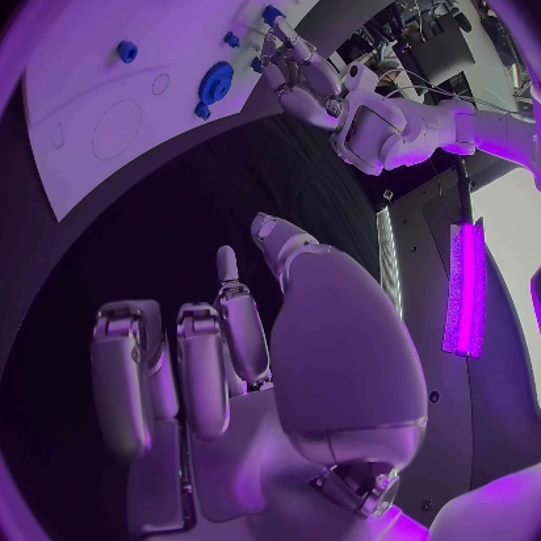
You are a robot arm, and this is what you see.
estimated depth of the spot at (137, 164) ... 20.7 centimeters.
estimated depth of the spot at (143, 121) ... 15.3 centimeters.
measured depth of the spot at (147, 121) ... 15.9 centimeters.
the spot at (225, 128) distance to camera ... 38.9 centimeters.
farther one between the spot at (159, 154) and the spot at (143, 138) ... The spot at (159, 154).
